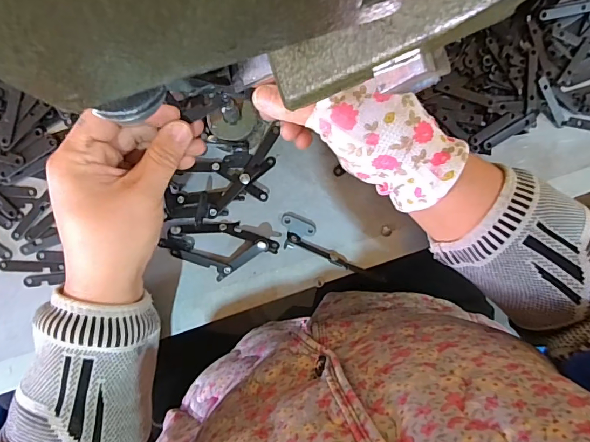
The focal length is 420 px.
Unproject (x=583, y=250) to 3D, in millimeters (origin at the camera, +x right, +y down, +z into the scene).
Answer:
(185, 19, 271)

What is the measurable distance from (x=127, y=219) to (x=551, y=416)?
247 millimetres

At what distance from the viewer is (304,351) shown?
13.11 inches

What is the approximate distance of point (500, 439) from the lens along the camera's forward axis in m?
0.209

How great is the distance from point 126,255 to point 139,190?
4.1 centimetres

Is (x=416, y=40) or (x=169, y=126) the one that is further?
(x=169, y=126)

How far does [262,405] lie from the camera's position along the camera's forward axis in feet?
1.027

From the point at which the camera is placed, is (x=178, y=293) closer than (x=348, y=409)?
No

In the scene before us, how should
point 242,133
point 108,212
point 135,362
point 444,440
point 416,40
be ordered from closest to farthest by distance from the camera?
point 416,40
point 444,440
point 108,212
point 135,362
point 242,133

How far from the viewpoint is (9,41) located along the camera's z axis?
0.072m

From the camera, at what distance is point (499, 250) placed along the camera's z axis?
0.271 meters

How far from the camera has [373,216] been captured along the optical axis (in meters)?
0.357

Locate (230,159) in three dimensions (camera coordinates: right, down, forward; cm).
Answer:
(-5.3, -5.1, 34.8)

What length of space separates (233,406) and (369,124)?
9.27 inches

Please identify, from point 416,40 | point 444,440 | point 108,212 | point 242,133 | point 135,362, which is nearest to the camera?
point 416,40

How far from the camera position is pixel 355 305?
18.07 inches

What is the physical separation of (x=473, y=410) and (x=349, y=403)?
0.074 meters

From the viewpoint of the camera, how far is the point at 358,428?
0.250m

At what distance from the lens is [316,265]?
1.160 feet

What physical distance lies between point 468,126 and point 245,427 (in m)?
0.293

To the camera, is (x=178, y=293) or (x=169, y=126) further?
(x=178, y=293)

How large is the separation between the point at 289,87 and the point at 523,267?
20.1 cm

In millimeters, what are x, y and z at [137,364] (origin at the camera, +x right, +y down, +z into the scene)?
(-104, 95, 281)
